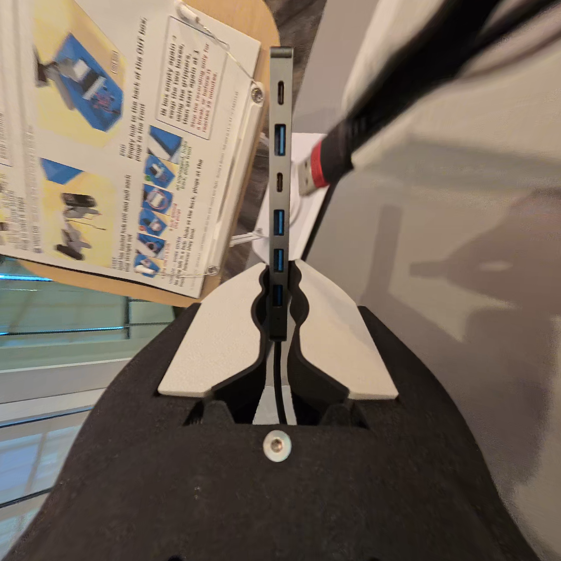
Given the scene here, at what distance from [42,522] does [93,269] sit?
12.36 inches

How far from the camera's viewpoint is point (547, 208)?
0.531 feet

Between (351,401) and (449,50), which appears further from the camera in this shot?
(351,401)

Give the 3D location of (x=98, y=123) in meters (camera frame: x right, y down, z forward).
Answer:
(-0.176, -0.152, 0.228)

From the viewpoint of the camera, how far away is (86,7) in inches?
7.67

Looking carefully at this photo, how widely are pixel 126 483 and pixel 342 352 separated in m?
0.059

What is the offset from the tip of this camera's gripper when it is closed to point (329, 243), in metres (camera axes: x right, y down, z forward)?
(0.069, -0.043, 0.183)

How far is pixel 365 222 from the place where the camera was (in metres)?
0.280

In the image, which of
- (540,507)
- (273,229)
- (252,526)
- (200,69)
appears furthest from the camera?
(200,69)

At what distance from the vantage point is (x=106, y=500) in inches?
1.64

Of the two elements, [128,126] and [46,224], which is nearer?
[128,126]

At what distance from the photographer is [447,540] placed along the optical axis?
3.8 cm

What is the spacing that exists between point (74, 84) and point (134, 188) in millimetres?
93

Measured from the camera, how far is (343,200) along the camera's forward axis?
310 millimetres

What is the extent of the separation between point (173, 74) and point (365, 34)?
0.253m

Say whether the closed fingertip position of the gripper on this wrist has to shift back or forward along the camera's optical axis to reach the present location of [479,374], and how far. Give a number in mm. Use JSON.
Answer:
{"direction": "forward", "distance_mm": 41}

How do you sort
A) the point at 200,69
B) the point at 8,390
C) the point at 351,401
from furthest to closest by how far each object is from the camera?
the point at 8,390 > the point at 200,69 > the point at 351,401

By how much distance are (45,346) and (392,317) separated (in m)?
3.697

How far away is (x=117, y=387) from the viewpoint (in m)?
0.064

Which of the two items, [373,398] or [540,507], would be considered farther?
[540,507]

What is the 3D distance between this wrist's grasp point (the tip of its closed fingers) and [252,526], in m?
0.116

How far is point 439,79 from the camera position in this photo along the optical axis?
4.1 cm

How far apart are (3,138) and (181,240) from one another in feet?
0.583

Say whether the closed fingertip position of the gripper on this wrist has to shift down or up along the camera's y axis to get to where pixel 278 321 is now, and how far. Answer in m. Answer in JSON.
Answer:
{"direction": "down", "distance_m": 0.030}

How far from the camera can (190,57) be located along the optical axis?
21.8 cm

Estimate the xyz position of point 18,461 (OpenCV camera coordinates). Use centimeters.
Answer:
(-231.9, 160.2, 208.6)

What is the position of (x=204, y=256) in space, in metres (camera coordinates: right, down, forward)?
(-0.096, -0.030, 0.296)
